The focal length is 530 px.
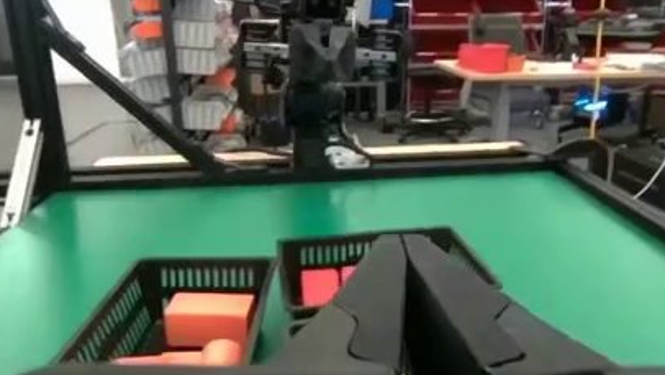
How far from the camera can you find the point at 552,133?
3.523m

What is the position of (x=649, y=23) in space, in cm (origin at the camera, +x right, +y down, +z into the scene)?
(191.6, -98.9, 306.3)

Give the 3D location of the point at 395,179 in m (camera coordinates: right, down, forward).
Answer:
(0.093, -0.012, 0.771)

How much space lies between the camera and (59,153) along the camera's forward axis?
0.729m

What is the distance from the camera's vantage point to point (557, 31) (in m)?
3.314

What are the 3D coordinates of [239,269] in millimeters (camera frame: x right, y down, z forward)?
(-73, 64, 423)

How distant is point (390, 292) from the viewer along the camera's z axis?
77mm

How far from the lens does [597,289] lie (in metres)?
0.466

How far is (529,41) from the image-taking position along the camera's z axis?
136.44 inches

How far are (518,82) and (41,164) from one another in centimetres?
214.4

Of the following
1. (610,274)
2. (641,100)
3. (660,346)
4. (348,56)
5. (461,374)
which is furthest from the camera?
(641,100)

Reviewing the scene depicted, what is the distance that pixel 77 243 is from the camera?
1.924 ft

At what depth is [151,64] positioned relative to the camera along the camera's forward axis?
2632 mm

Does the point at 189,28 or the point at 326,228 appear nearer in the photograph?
the point at 326,228

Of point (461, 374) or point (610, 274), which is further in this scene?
point (610, 274)

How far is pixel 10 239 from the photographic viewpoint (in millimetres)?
596

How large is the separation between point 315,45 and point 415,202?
24.3 centimetres

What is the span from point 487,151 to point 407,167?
0.514ft

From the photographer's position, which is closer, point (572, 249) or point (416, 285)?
point (416, 285)

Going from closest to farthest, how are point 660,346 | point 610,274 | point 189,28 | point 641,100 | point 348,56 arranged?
point 660,346 → point 610,274 → point 348,56 → point 189,28 → point 641,100

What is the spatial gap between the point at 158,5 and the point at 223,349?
2.539m

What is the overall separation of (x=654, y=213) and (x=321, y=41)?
0.419m

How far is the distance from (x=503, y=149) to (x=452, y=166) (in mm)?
115
